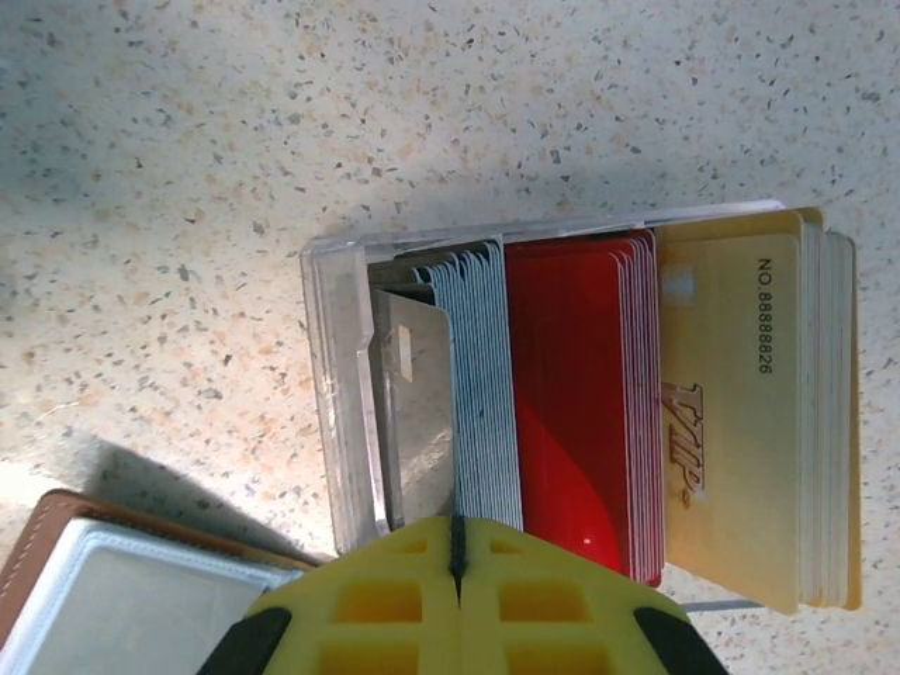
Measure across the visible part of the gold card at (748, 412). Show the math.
Physical size ~ 3.0 cm
Edges: (665, 412), (800, 412)
Apparent size = 800 - 665 = 135 px
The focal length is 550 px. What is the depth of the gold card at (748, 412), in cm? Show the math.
Depth = focal length * physical size / apparent size = 550 * 3.0 / 135 = 12.2 cm
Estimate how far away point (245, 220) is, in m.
0.169
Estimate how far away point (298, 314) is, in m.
0.175
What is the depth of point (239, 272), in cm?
17.1
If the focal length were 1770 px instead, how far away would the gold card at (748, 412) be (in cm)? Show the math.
Depth = focal length * physical size / apparent size = 1770 * 3.0 / 135 = 39.3 cm
